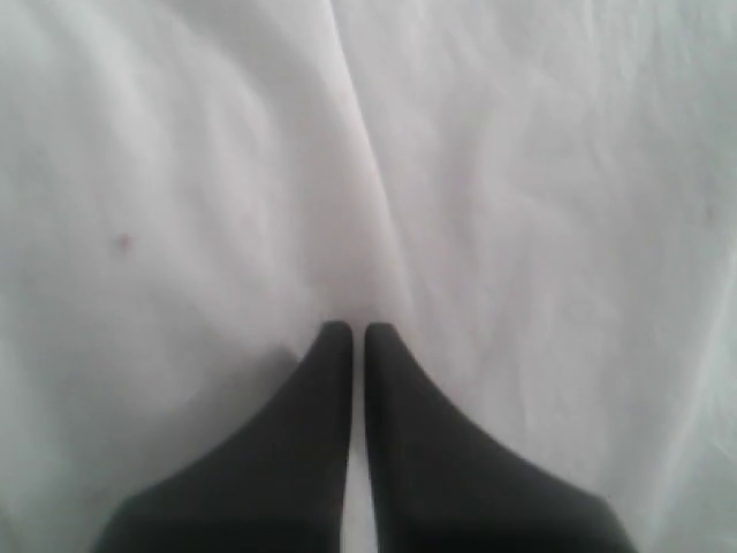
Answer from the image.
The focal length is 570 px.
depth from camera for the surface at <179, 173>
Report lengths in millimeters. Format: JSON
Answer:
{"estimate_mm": 121}
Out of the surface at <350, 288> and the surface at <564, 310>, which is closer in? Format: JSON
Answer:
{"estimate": "surface at <350, 288>"}
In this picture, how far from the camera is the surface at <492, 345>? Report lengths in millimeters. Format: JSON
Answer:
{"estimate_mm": 154}
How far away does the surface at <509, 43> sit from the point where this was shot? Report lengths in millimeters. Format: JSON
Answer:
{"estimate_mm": 156}
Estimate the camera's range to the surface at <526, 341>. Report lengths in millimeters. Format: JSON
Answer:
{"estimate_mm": 158}
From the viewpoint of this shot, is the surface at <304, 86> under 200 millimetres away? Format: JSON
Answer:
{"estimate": true}
